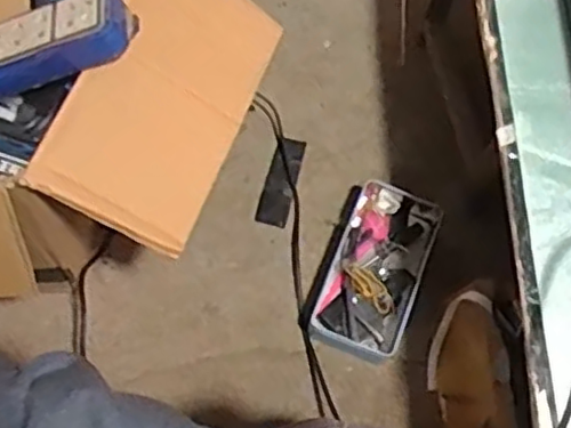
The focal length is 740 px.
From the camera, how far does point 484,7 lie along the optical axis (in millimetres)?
640

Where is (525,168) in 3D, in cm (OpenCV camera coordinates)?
(19.1, -3.6, 59.0)

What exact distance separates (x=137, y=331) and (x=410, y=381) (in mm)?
300

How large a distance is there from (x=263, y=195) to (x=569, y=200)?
380 millimetres

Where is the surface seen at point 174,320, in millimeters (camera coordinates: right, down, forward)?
(-122, 116, 815)

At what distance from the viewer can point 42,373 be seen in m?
0.373

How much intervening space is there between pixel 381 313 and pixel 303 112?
262 mm

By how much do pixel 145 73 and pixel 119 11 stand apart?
0.167 feet

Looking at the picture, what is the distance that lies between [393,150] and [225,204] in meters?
0.216

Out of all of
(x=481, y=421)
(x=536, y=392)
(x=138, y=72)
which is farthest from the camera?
(x=481, y=421)

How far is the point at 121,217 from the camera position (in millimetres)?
571

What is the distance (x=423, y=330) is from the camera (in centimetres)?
81.9

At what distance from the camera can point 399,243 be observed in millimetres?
845

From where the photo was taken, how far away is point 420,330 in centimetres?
81.9

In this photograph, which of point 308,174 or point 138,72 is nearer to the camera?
point 138,72

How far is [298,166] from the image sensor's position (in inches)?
34.80

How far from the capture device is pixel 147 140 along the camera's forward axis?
0.598 m

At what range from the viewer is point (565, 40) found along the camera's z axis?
0.625 metres

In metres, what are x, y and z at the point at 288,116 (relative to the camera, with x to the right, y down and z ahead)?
(0.003, -0.117, 0.898)

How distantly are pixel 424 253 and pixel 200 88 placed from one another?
0.354 meters

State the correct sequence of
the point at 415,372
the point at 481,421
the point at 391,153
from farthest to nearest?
the point at 391,153, the point at 415,372, the point at 481,421

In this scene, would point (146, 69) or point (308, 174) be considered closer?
point (146, 69)

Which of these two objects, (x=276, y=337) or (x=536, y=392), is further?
(x=276, y=337)
